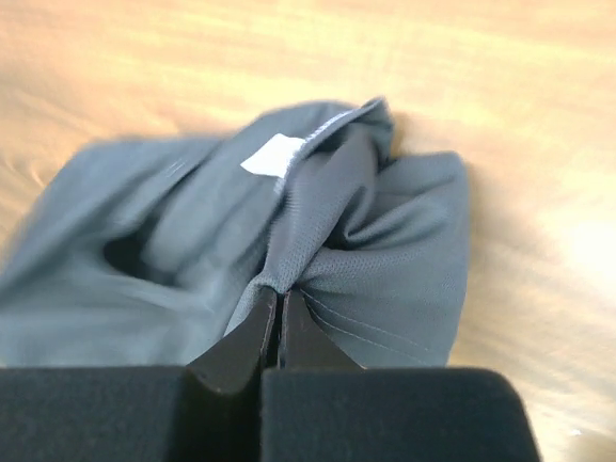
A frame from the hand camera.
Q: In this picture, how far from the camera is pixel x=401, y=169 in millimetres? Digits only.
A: 228
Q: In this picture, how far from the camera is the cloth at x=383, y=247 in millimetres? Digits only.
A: 181
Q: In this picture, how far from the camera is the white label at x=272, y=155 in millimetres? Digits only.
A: 243
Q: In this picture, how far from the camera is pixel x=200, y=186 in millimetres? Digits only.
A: 261
